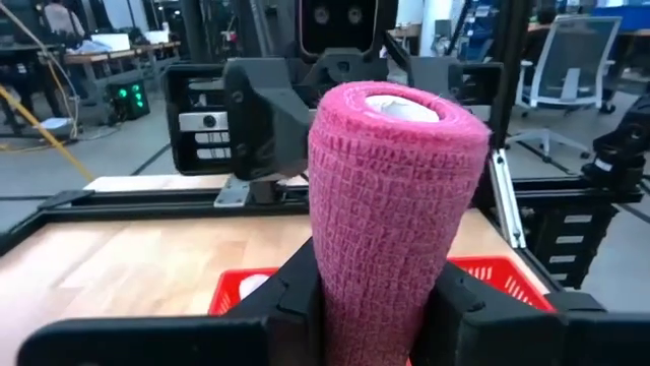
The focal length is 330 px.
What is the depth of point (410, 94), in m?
0.075
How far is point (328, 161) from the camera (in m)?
0.061
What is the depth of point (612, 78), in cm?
303.3
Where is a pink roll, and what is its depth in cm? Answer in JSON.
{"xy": [396, 167], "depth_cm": 5.6}
